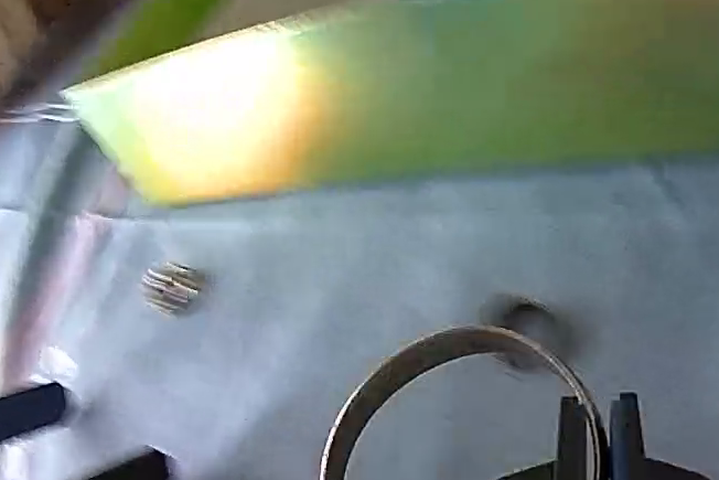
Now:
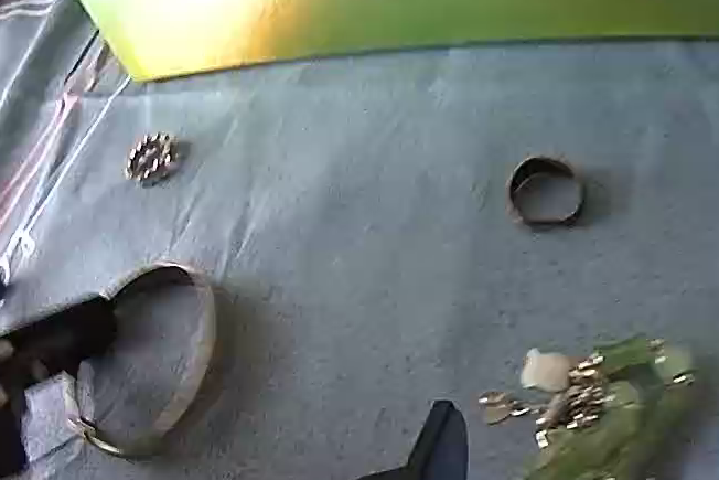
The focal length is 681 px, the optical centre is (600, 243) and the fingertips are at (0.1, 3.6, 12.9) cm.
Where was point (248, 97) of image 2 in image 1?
[256, 227]
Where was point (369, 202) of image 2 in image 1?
[366, 339]
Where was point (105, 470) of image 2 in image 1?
out of view
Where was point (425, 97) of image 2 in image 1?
[412, 231]
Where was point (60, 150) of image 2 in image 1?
[88, 269]
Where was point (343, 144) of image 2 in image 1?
[340, 279]
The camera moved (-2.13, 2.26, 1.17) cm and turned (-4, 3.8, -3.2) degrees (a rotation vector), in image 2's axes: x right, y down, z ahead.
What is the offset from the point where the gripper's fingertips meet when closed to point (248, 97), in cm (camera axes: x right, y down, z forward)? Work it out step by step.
Match in image 1: (256, 227)
Lens distortion: too large to triangulate
Depth by eye ≈ 22.0 cm
Right of the camera ≈ -12.8 cm
Down from the camera ≈ -5.3 cm
Offset = (right, down, depth) − fingertips = (-12.8, -5.3, 22.0) − (0.1, 3.6, 12.9) = (-12.9, -8.9, 9.1) cm
Between the fingers? no
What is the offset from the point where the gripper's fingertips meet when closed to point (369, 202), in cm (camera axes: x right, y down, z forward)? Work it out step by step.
Match in image 1: (366, 339)
Lens distortion: too large to triangulate
Depth by eye ≈ 18.1 cm
Right of the camera ≈ -6.4 cm
Down from the camera ≈ -1.1 cm
Offset = (right, down, depth) − fingertips = (-6.4, -1.1, 18.1) − (0.1, 3.6, 12.9) = (-6.5, -4.7, 5.2) cm
Between the fingers? no
